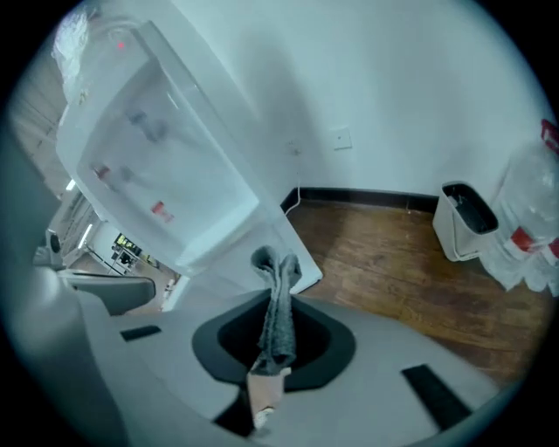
* **the cloth depth (from camera) (inches):** 4
